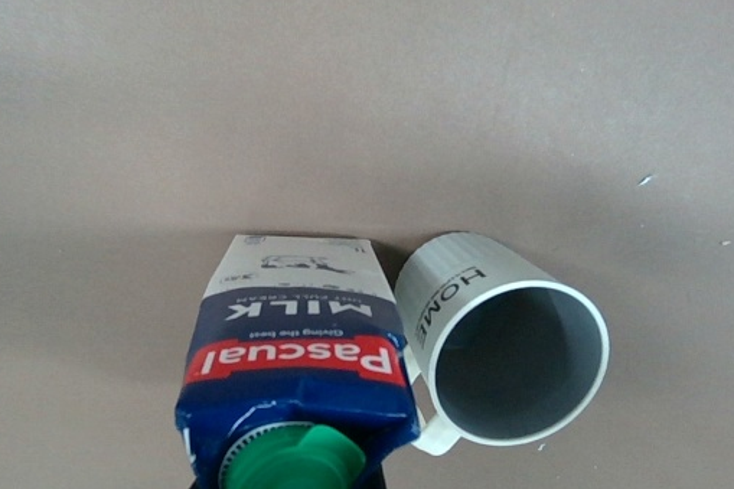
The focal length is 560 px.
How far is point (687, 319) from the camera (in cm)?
35.3
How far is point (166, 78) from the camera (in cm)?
27.9
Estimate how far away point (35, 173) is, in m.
0.289
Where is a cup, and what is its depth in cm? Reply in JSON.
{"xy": [508, 346], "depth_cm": 30.1}
